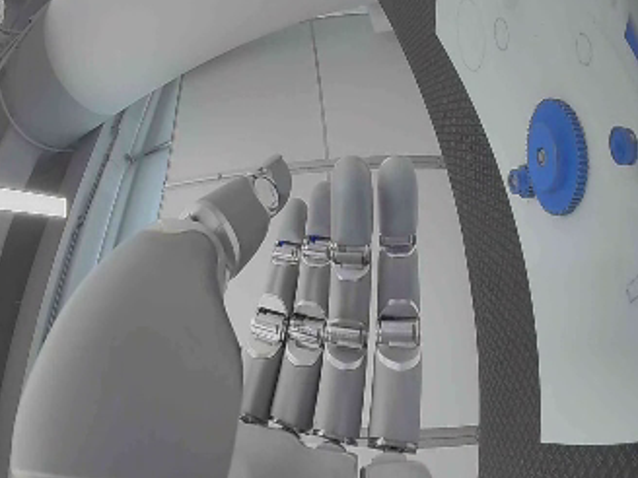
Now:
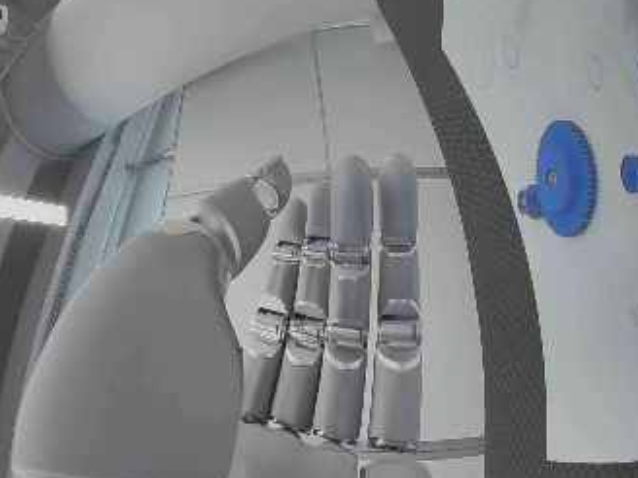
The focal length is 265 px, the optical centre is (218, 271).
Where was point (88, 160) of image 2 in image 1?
[87, 151]
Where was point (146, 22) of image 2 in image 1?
[144, 12]
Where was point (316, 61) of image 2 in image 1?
[314, 49]
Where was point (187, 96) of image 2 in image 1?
[185, 85]
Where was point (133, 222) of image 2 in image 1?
[132, 211]
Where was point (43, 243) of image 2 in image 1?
[43, 235]
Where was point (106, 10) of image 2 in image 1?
[103, 1]
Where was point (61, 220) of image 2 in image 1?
[60, 211]
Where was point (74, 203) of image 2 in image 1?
[74, 194]
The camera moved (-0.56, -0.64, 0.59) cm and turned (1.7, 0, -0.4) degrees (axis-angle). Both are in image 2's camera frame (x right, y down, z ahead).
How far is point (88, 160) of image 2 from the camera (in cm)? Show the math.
Same point in image 1: (87, 151)
Lens distortion: too large to triangulate
Depth by eye ≈ 197.0 cm
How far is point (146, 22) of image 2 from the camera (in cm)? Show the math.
Same point in image 1: (144, 12)
Lens distortion: too large to triangulate
Depth by eye ≈ 115.5 cm
